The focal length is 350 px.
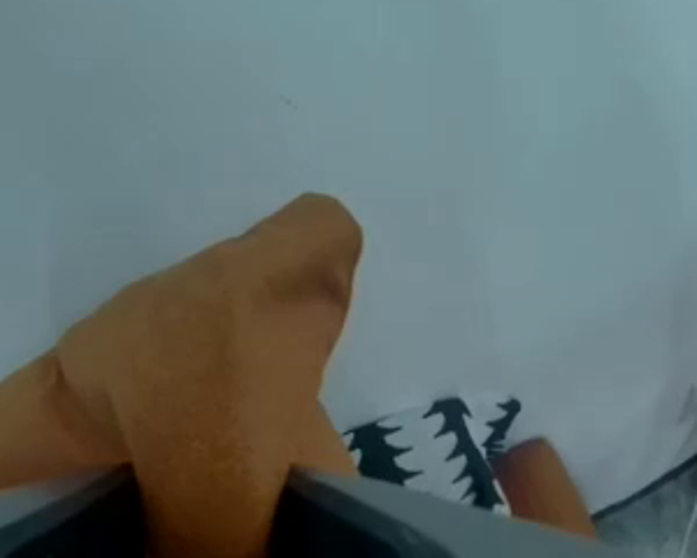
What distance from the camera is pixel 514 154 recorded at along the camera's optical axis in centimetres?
18.6

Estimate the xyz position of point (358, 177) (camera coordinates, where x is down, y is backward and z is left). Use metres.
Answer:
(-0.049, -0.176, -0.006)

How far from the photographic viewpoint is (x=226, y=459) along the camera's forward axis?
0.08m

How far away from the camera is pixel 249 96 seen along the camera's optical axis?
0.478 feet

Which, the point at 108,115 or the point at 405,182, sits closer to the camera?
the point at 108,115

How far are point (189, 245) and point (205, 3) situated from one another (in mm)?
119

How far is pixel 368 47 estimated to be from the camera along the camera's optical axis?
147 mm

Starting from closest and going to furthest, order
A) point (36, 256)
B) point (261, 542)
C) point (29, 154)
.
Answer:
point (261, 542), point (29, 154), point (36, 256)

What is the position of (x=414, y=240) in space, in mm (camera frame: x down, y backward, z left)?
(-20, -199, -36)

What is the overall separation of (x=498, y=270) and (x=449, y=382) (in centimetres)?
9.3

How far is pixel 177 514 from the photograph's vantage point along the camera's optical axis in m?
0.07

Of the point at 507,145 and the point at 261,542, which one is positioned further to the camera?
the point at 507,145

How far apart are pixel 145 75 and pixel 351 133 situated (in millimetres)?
100

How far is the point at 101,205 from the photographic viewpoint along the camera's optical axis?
0.15 m

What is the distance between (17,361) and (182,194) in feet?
0.68

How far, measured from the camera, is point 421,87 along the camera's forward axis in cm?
16.0

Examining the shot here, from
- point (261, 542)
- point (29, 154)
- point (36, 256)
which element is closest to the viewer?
point (261, 542)

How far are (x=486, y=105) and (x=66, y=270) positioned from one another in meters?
0.25

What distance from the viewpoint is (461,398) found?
0.911 ft

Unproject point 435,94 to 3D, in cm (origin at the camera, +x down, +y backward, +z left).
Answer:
(-8.4, -16.3, -4.4)

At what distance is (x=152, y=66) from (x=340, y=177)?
0.10m

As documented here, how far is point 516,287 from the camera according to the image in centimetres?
22.9

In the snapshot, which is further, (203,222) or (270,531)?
(203,222)
